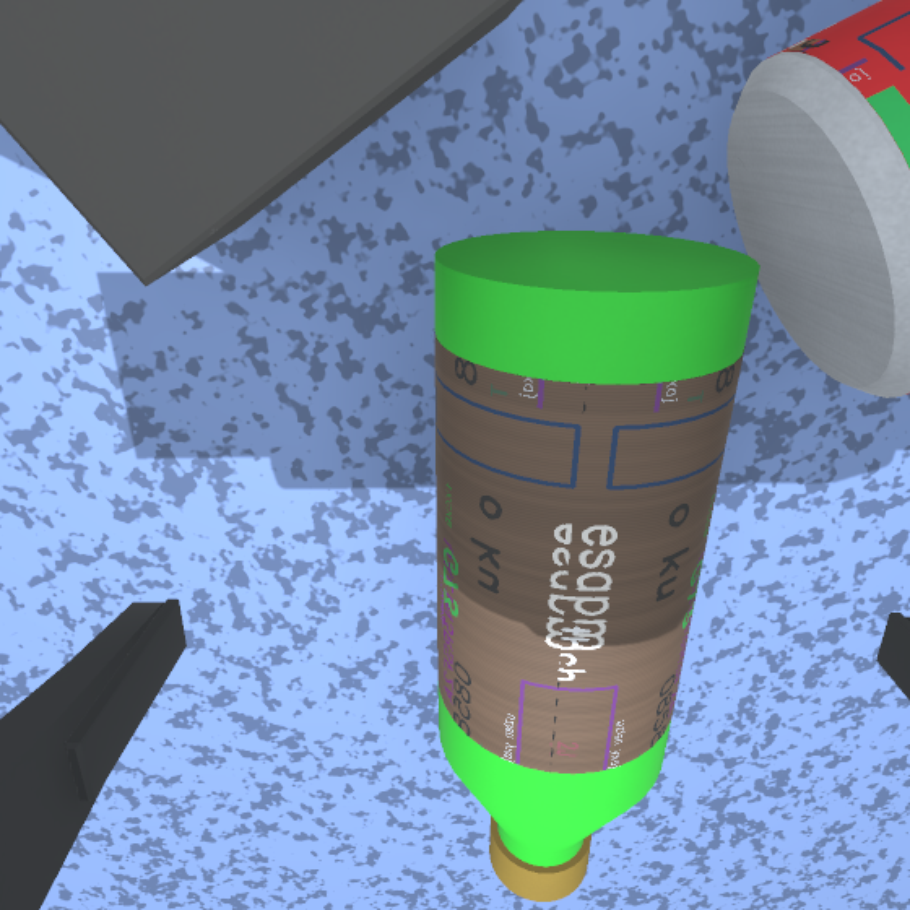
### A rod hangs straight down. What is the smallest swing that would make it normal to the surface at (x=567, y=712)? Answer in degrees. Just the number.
6

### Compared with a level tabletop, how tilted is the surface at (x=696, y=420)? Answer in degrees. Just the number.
30

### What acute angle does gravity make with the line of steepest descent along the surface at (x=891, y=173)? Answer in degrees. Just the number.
40

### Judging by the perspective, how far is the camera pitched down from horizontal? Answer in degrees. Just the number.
63

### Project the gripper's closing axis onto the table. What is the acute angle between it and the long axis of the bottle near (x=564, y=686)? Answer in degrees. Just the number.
90

